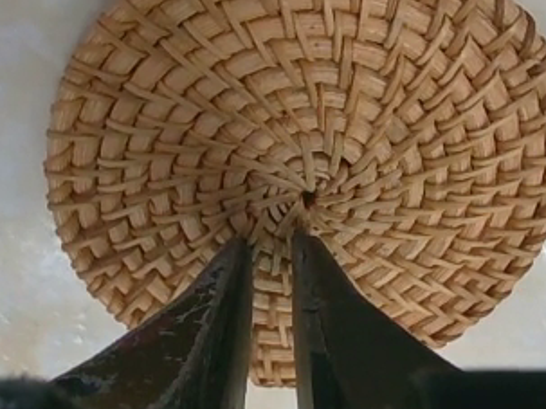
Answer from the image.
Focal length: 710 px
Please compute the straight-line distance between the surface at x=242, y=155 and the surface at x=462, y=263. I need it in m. Approximately 0.05 meters.
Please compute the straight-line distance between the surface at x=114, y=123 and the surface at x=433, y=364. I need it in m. Approximately 0.08 meters.
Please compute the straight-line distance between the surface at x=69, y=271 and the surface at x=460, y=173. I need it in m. Approximately 0.09 meters.
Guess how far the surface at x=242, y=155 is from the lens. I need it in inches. The depth is 6 inches.
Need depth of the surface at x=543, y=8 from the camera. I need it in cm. It's 13 centimeters away.
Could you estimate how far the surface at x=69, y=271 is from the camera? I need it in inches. Close to 6 inches.
